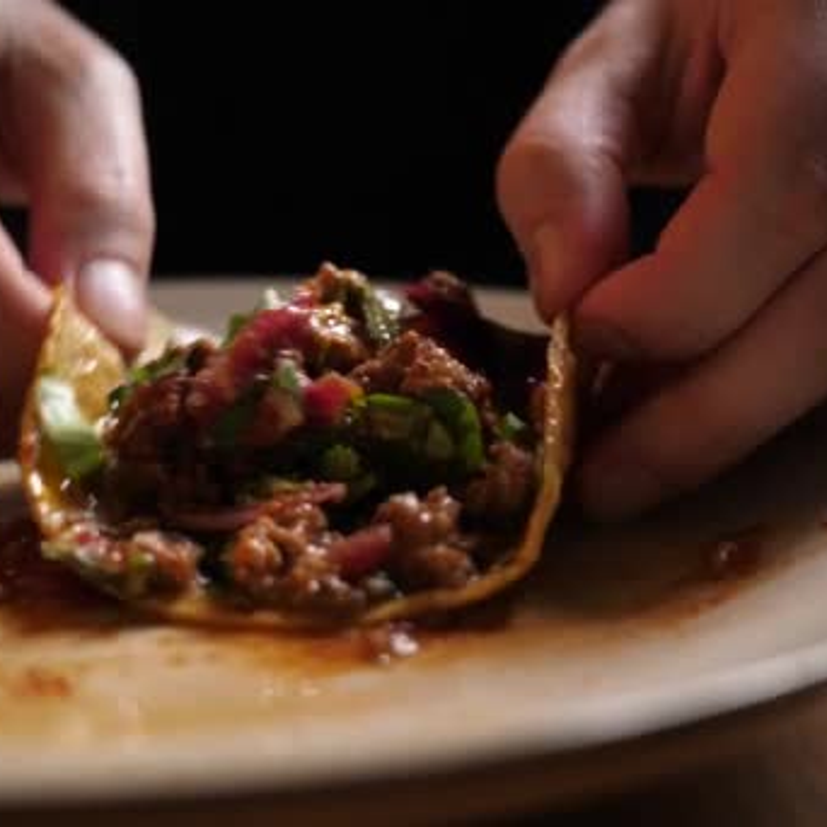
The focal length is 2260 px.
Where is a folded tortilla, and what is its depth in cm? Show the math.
Pixel: (206, 598)
Endpoints: (18, 458), (545, 525)
Size in the image = √((545 − 18)² + (525 − 458)²) = 531 px
Real size ≈ 9.2 cm
Depth = focal length × real size / size in the image = 2260 × 9.2 / 531 = 39.2 cm
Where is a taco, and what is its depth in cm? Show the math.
Pixel: (303, 458)
Endpoints: (22, 477), (569, 438)
Size in the image = √((569 − 22)² + (477 − 438)²) = 548 px
Real size ≈ 9.7 cm
Depth = focal length × real size / size in the image = 2260 × 9.7 / 548 = 40.0 cm
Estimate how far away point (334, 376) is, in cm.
40.4
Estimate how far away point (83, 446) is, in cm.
40.7
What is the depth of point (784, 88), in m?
0.39
